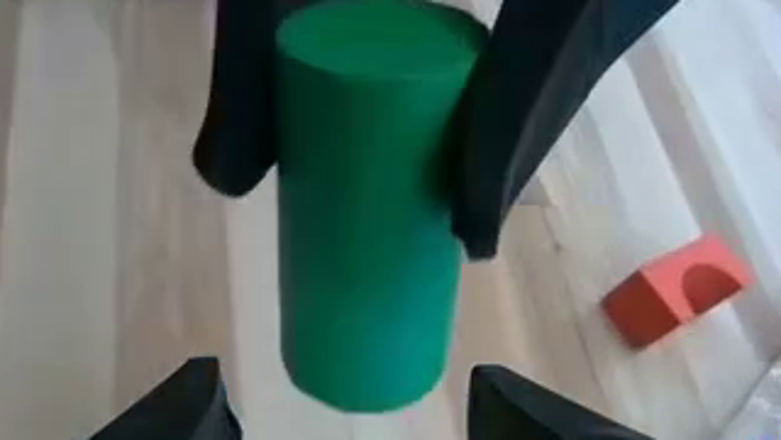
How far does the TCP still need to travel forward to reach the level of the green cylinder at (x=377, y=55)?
1.2cm.
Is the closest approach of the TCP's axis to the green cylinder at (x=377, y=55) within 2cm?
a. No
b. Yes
a.
